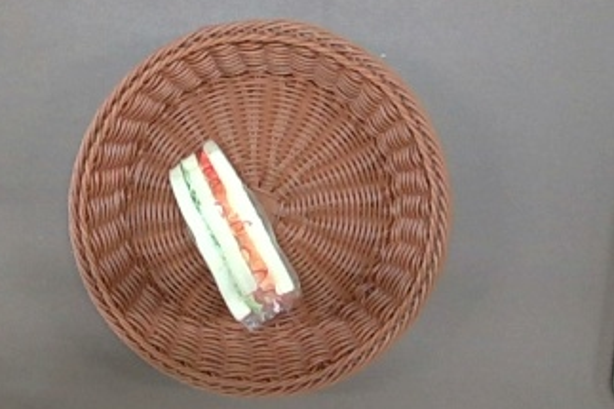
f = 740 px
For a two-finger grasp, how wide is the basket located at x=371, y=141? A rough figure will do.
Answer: about 292 millimetres
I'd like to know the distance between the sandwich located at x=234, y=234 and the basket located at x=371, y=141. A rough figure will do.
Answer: about 151 millimetres
